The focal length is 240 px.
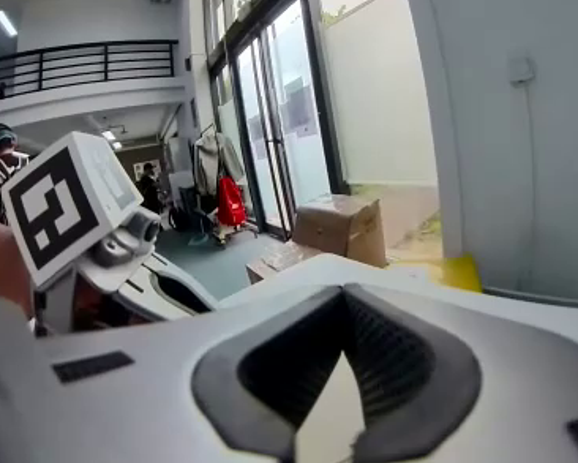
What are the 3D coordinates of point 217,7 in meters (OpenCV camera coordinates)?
(-1.362, -3.396, 2.753)

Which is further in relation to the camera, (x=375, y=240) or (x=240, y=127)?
(x=240, y=127)

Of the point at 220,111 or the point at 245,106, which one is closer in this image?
the point at 245,106

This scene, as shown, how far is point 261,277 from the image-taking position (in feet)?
4.199

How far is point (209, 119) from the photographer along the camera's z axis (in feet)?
11.586

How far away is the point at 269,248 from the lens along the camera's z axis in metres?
2.776

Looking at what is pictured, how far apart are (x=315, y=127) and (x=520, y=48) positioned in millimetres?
1544

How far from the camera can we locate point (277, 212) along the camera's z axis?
289.0 cm

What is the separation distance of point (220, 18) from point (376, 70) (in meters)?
3.223

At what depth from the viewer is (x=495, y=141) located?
1.957ft

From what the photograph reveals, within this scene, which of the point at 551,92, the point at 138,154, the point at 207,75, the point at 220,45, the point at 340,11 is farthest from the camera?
the point at 138,154

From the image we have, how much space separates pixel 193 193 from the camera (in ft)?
12.350

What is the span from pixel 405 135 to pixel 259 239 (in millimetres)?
2270

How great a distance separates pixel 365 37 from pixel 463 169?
1090 mm

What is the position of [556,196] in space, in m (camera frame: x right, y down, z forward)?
(0.868, -0.051, 0.488)

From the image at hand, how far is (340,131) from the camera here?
5.300 feet

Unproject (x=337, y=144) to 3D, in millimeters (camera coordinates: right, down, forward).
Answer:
(349, -640, 1665)

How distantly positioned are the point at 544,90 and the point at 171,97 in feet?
16.941

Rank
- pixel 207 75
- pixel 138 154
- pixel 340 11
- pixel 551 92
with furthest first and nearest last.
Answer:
1. pixel 138 154
2. pixel 207 75
3. pixel 340 11
4. pixel 551 92

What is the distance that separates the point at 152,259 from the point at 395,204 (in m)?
1.513

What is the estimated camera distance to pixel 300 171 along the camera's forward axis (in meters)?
2.212

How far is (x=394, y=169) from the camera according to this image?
1.364 metres

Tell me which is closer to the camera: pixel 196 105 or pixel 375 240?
pixel 375 240
